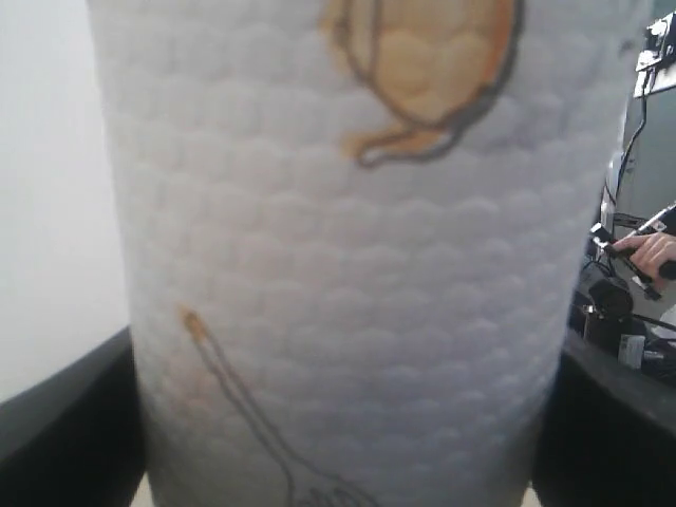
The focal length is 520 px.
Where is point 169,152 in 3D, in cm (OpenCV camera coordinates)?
(-2.0, -0.9, 6.1)

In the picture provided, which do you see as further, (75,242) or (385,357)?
(75,242)

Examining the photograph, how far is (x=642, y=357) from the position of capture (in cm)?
91.6

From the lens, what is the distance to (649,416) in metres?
0.068

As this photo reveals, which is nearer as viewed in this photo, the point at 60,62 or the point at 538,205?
the point at 538,205

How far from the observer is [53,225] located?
1.930ft

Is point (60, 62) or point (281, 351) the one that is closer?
point (281, 351)

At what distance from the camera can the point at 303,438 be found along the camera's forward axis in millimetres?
67

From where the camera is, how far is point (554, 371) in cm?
8.1

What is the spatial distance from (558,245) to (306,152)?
0.035 metres

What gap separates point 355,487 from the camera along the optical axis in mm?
71

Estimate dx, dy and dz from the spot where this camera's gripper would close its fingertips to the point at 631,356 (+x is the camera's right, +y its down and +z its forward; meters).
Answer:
(0.504, 0.185, 0.782)

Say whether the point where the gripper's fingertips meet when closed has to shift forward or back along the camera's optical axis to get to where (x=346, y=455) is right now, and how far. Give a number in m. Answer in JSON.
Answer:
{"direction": "back", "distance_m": 0.051}

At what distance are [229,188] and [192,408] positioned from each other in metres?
0.034

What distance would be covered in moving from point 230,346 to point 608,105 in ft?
0.181

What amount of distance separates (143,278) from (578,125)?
0.194 ft

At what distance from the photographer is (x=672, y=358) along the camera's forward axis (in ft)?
3.127

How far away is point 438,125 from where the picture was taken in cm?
5.5

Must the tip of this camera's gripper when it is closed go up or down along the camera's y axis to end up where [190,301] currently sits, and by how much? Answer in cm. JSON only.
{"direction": "up", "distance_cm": 2.3}

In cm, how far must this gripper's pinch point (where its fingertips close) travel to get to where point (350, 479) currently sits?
4.9

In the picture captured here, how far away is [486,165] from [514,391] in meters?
0.035

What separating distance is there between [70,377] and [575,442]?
77mm

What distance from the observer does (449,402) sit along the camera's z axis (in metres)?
0.069

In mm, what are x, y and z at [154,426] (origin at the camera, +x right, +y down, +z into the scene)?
(-28, 31, 82)

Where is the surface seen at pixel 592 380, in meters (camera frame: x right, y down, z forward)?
(0.037, 0.022, 0.077)
